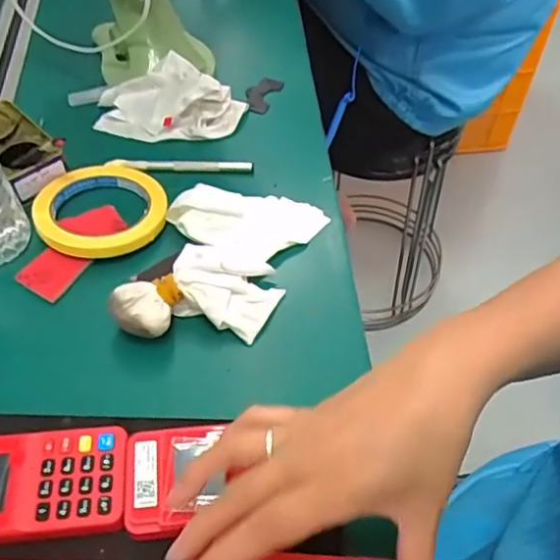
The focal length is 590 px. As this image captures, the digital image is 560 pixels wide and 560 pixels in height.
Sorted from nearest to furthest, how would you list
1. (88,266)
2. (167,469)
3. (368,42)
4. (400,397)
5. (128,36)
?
(400,397) → (167,469) → (88,266) → (128,36) → (368,42)

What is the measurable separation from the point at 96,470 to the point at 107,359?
0.303ft

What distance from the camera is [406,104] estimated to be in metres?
0.849

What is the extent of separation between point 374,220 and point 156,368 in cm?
113.0

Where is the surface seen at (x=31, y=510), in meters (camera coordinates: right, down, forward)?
(-0.138, 0.129, 0.322)

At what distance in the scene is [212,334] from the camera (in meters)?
0.429

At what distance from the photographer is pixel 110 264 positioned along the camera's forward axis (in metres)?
0.469

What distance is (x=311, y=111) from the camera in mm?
617

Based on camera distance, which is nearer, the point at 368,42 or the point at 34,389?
the point at 34,389

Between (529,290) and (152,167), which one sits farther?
(152,167)

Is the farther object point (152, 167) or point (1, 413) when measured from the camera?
point (152, 167)

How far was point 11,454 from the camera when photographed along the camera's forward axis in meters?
0.344

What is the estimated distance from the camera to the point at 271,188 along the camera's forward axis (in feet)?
1.766

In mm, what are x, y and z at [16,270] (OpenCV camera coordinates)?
(-206, -7, 470)

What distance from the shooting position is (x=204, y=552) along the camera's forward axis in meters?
0.269

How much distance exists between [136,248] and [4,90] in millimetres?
280

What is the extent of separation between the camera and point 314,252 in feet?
1.587

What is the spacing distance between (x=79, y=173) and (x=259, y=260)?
0.184 m

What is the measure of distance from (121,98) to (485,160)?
1.698 meters

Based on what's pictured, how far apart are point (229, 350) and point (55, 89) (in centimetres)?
36.1

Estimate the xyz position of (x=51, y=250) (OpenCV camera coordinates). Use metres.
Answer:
(-0.178, -0.022, 0.470)

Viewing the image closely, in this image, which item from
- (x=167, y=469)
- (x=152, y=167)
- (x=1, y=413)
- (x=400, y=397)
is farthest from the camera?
(x=152, y=167)

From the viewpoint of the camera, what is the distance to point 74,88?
24.23 inches
